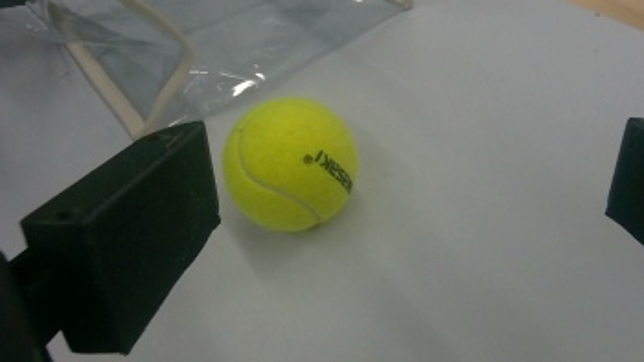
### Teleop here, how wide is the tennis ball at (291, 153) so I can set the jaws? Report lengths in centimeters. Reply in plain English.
The physical width of the tennis ball at (291, 153) comes out to 6.1 centimeters.

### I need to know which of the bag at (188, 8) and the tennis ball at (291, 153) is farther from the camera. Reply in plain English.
Of the bag at (188, 8) and the tennis ball at (291, 153), the one sitting further away is the bag.

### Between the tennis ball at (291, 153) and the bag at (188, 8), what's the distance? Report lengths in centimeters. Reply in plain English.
The distance from the tennis ball at (291, 153) to the bag at (188, 8) is 28.5 centimeters.

